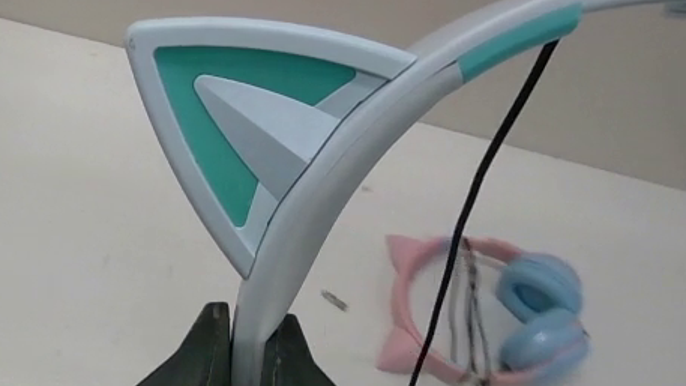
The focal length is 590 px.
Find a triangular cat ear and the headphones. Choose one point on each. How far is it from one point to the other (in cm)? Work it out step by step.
Triangular cat ear: at (245, 99), depth ≈ 11.0 cm
Headphones: at (539, 287), depth ≈ 61.5 cm
Gap in the image plane ≈ 28.7 cm
Depth gap = 61.5 - 11.0 = 50.5 cm
Straight-line distance = √(gap in the image plane² + depth gap²) = √(28.7² + 50.5²) = 58.1 cm
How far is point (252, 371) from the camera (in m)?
0.12
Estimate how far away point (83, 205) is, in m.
0.62
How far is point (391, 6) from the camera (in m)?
0.67
